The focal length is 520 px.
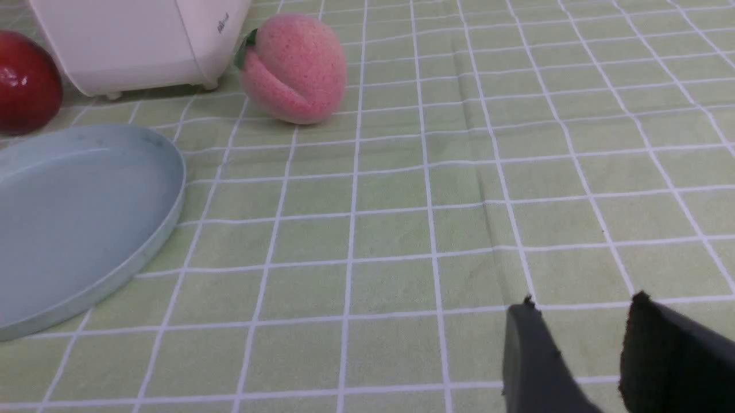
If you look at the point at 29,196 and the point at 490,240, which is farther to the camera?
the point at 29,196

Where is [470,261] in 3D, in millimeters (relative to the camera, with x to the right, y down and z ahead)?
(50, 25, 286)

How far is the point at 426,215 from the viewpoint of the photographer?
12.43 inches

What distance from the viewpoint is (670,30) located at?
44.9 centimetres

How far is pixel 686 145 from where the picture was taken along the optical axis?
1.106ft

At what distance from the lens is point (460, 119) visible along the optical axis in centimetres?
38.5

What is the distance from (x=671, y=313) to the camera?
0.333ft

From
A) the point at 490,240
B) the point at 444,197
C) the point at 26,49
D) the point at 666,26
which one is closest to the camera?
the point at 490,240

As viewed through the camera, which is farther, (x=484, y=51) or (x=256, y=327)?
(x=484, y=51)

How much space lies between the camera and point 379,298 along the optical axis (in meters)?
0.274

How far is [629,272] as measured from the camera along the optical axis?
0.885ft

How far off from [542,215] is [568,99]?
5.09 inches

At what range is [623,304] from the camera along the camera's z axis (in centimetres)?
25.6

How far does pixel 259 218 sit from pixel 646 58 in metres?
0.330

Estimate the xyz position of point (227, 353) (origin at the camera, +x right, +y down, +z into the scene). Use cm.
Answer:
(-7.6, 6.9, 26.0)

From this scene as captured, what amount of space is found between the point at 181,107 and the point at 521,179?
286mm

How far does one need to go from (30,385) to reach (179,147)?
19.5cm

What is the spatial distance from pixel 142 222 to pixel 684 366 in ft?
1.036

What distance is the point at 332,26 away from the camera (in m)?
0.525

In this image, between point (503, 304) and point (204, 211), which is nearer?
point (503, 304)

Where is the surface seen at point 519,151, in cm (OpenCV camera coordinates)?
(9.5, -4.3, 35.0)

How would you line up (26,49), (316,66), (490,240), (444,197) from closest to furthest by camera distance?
(490,240)
(444,197)
(316,66)
(26,49)

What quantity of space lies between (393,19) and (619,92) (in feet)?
0.773
